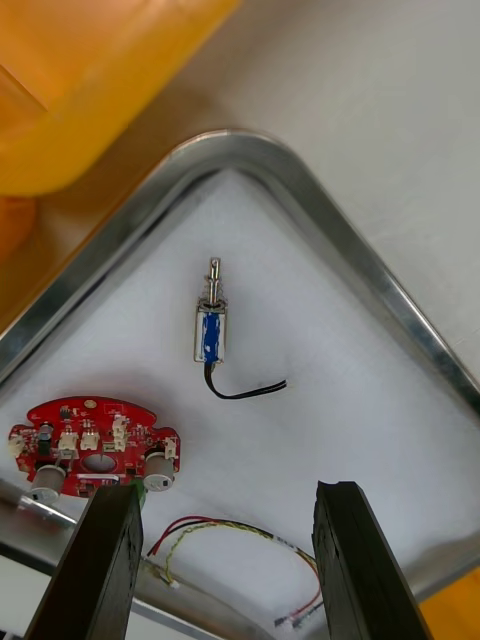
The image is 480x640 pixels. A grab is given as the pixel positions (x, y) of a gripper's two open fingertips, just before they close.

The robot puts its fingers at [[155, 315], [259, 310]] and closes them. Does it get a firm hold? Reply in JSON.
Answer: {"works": true}

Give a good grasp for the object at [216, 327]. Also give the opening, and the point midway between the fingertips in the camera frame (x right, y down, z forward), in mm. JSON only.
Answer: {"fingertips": [[172, 308], [246, 313]], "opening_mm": 38, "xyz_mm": [-10, 0, 200]}

